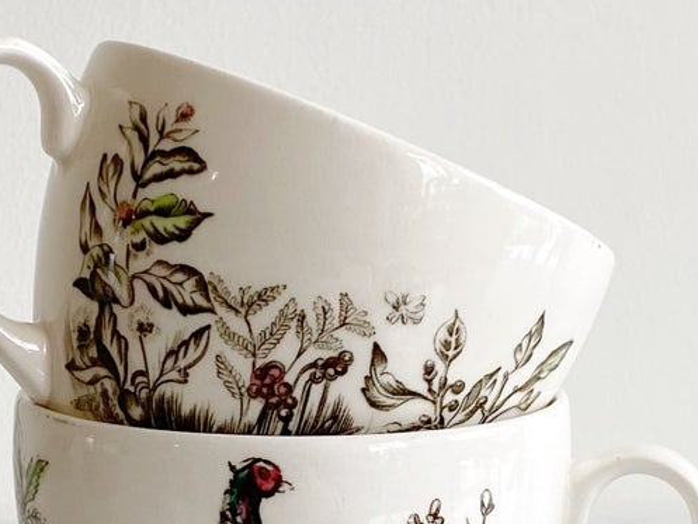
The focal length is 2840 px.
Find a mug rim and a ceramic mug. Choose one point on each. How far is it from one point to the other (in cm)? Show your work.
Mug rim: pixel (313, 444), depth ≈ 42.7 cm
Ceramic mug: pixel (261, 262), depth ≈ 42.4 cm
Difference across the image ≈ 2.8 cm
Depth difference = 42.7 − 42.4 = 0.3 cm
Total distance = √(difference across the image² + depth difference²) = √(2.8² + 0.3²) = 2.8 cm
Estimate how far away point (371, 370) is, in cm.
42.9
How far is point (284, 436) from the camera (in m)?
0.429
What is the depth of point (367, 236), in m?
0.423
